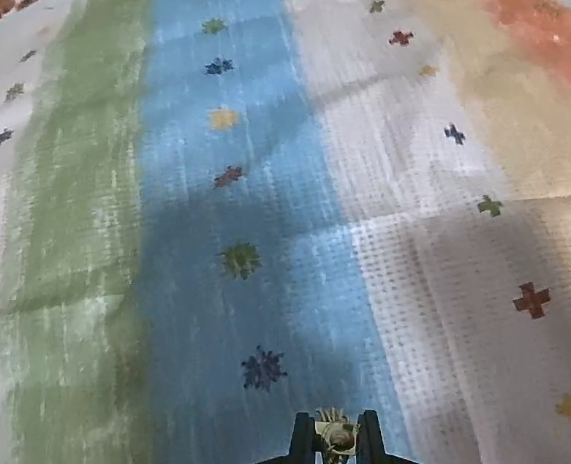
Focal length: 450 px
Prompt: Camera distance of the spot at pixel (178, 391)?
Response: 8.0 inches

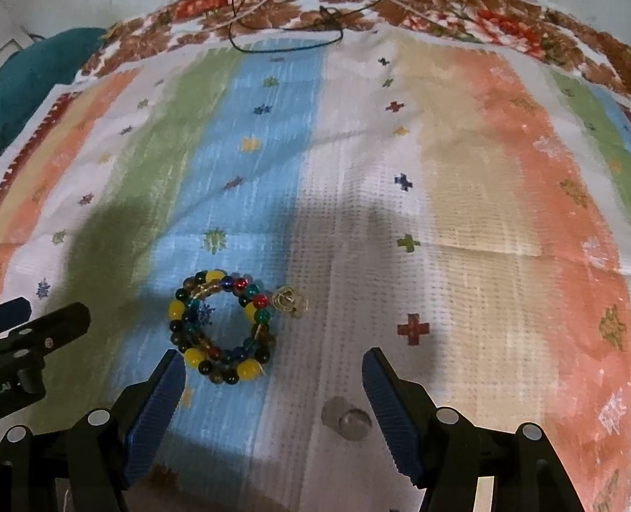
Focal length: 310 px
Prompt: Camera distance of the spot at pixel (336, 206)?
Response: 9.1 inches

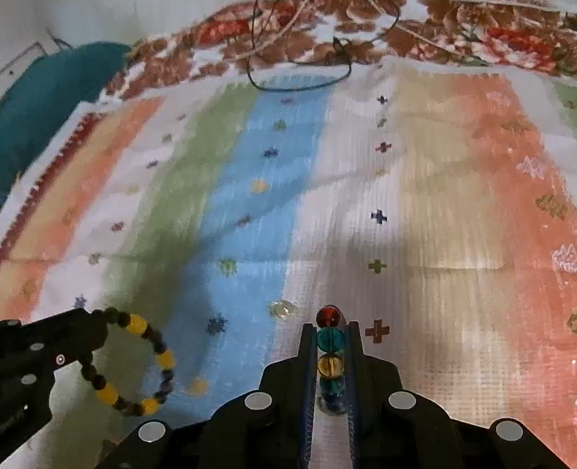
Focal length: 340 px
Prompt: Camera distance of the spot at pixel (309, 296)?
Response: 11.2 inches

